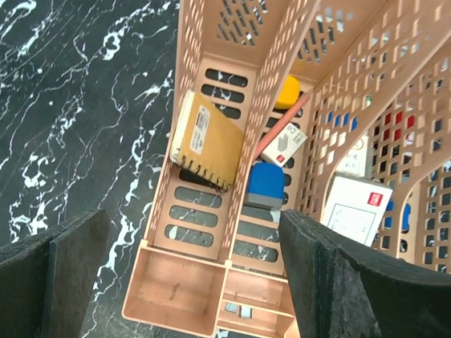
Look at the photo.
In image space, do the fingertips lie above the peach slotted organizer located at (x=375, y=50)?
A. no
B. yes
A

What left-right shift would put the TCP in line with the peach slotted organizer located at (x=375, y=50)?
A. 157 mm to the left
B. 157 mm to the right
B

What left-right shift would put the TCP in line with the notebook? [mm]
12 mm to the right

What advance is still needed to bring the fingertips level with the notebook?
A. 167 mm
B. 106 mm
A

